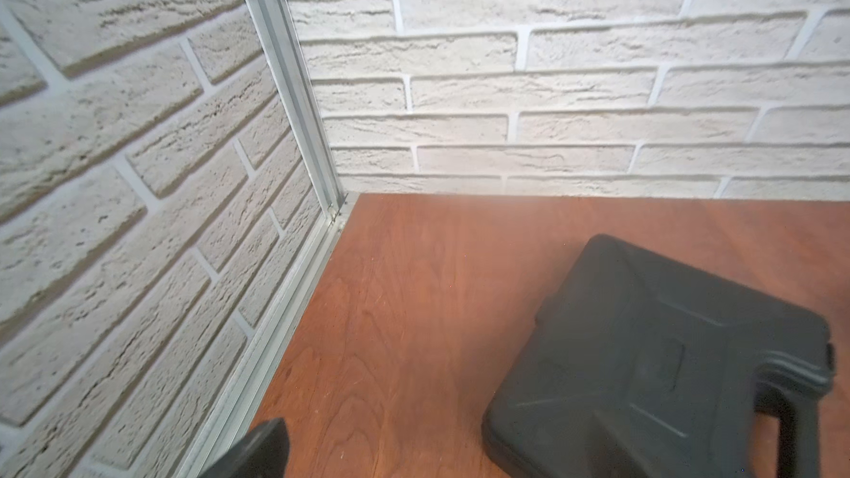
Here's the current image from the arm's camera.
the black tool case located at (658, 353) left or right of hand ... right
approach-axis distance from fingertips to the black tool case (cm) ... 12.0
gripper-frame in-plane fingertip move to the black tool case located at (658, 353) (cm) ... right: 16.6 and down: 9.0
